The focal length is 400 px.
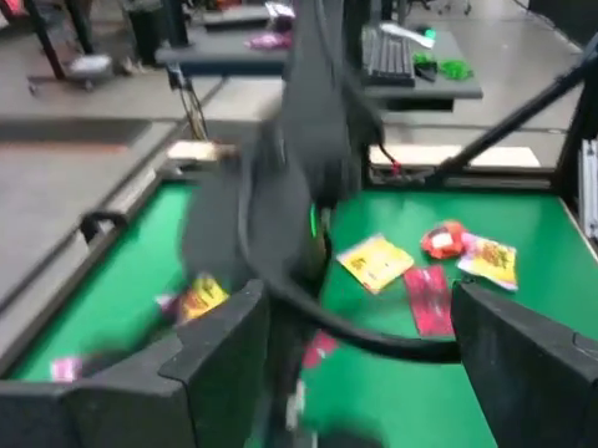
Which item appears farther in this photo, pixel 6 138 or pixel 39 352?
pixel 6 138

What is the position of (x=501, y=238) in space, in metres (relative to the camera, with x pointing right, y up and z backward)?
(0.307, -0.022, -0.589)

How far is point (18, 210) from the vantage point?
2357 millimetres

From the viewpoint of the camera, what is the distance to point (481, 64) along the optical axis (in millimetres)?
3617

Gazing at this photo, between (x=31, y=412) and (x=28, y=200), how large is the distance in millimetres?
2855

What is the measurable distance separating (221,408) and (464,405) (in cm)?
39.9

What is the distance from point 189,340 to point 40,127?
3.855 meters

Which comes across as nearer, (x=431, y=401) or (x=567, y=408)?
(x=567, y=408)

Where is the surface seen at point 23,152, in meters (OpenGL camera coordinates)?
(-1.927, 0.502, -2.941)

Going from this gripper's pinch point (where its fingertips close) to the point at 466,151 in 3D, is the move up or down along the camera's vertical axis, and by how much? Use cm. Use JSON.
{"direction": "up", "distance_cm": 14.2}

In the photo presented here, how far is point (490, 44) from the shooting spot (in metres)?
4.091

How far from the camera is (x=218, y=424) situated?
0.072 m

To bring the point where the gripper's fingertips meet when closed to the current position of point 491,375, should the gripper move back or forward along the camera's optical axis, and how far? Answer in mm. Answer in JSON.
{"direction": "back", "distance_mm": 26}

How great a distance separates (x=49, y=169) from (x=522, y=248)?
2927 millimetres

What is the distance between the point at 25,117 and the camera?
3.457 m

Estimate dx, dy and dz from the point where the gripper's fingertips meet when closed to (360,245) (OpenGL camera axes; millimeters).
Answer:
(75, -12, -484)

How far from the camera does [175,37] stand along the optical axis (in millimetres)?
1017

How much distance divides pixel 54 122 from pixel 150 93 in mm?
811

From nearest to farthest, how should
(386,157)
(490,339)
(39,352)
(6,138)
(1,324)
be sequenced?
1. (490,339)
2. (39,352)
3. (386,157)
4. (1,324)
5. (6,138)

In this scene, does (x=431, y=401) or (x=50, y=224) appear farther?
(x=50, y=224)

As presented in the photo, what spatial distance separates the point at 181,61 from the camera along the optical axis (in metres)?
1.000

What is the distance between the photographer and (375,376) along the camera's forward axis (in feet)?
1.411

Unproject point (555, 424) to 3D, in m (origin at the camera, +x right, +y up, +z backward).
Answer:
(0.042, -0.033, -0.063)

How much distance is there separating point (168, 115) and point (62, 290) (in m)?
3.015

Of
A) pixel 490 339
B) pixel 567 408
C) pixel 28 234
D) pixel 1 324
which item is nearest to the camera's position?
pixel 567 408

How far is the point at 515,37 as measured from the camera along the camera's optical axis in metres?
4.252

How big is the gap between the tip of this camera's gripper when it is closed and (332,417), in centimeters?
33.9
